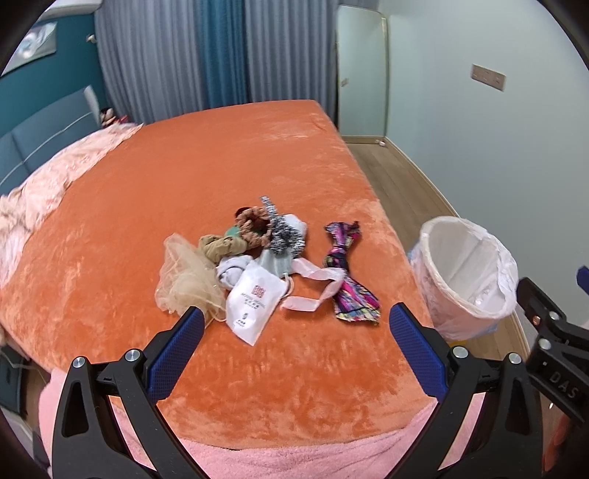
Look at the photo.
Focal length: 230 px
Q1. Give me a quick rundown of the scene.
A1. It's a bedroom with a large bed under an orange cover, and a loose pile of small fabric items sits in the middle of it. A bin with a white liner stands on the floor to the right, and there are curtains along the back wall. Black gripper fingers with blue pads reach in from the bottom and right.

Q2. what depth is the wide bed at 228,154 at
(in centimetres)
A2. 73.5

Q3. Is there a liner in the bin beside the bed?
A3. Yes, the bin has a white liner in it.

Q4. distance the surface at 451,276 and the wide bed at 228,154
(in centimetres)
A4. 79.5

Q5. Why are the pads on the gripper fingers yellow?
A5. They're blue, not yellow.

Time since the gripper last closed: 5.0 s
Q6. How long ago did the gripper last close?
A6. 5.0 s ago

Q7. How far is it from the surface at 440,147 over to the surface at 416,62? (in centimetres)
A7. 72.9

